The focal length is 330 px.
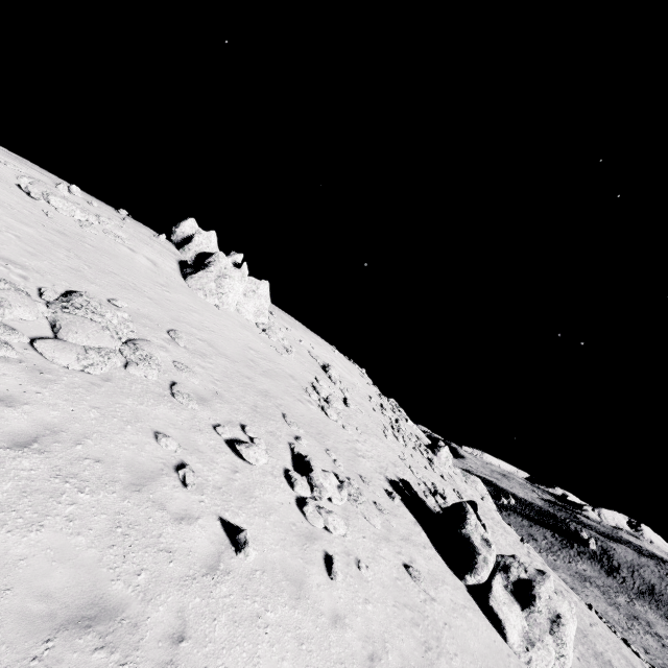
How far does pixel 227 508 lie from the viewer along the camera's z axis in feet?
26.5

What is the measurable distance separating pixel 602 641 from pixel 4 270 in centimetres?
3638

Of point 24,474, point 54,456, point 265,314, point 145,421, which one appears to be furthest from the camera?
point 265,314

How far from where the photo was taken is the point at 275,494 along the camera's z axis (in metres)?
9.84

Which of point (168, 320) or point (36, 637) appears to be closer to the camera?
point (36, 637)

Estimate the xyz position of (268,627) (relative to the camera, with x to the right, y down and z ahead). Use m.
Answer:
(-1.24, 5.58, 6.35)

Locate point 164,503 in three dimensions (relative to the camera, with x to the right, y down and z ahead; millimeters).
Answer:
(-3563, 3563, 7016)

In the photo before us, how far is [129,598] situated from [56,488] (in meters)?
2.25

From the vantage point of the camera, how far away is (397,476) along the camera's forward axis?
765 inches

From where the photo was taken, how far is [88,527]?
5641 millimetres

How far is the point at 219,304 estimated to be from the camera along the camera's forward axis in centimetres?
2077

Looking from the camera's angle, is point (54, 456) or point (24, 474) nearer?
point (24, 474)

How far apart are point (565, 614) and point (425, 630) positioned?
852cm

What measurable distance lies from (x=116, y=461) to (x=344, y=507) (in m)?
7.93

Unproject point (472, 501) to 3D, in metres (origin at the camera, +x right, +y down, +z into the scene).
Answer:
(7.16, 8.68, 17.30)

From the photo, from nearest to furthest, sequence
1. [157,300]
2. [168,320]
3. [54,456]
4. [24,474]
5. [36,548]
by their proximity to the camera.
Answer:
[36,548] < [24,474] < [54,456] < [168,320] < [157,300]

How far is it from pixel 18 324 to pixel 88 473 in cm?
477

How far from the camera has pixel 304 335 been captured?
3366 cm

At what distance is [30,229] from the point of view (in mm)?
12820

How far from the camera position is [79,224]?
1633cm

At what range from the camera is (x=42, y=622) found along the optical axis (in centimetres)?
434

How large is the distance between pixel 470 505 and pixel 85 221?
24.4 metres

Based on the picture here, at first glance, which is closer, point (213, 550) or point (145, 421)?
point (213, 550)
